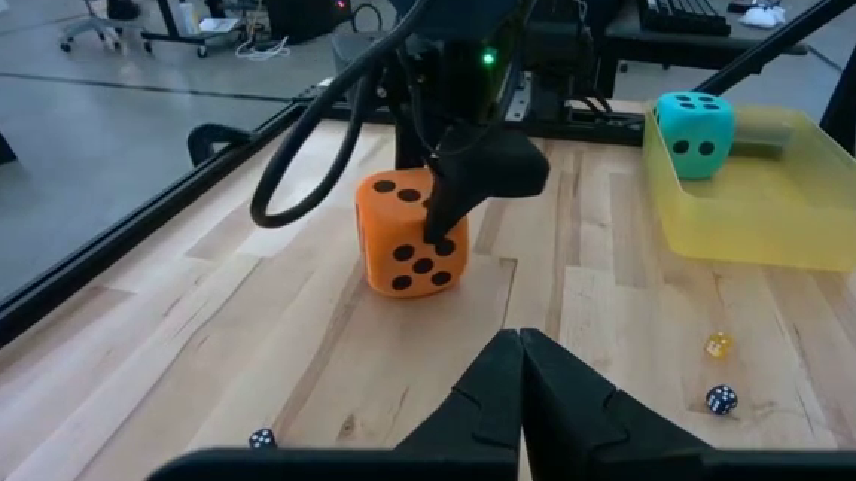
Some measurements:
If the camera pans right, will the translucent yellow bin at (794,207) drift toward the middle of the frame?
=> yes
With the gripper at the image centre, which of its sides is more likely to bump the translucent yellow bin at (794,207), left or right?
=> right
